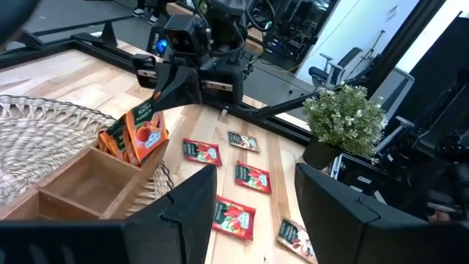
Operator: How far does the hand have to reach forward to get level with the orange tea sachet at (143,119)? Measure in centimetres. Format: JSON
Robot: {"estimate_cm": 20.6}
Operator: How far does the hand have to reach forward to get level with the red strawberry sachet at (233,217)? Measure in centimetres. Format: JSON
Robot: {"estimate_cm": 20.3}
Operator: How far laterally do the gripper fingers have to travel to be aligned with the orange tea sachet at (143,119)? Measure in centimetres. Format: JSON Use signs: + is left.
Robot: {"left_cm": 13.3}
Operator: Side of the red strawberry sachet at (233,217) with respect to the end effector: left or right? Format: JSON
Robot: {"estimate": "left"}
